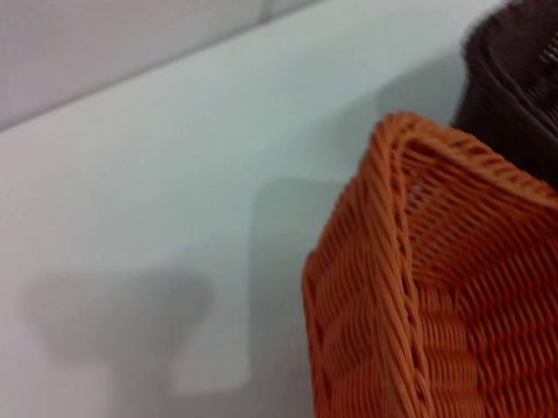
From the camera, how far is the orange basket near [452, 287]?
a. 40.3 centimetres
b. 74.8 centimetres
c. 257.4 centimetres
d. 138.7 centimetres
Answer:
a
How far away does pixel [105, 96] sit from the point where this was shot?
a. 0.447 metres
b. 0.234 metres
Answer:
a
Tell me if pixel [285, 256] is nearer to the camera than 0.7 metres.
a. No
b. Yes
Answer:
b
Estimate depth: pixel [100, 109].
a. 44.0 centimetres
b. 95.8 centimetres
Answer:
a
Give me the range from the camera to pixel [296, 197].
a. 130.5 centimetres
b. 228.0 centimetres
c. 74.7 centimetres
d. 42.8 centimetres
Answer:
d
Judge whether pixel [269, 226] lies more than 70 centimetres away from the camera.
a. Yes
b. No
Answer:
b
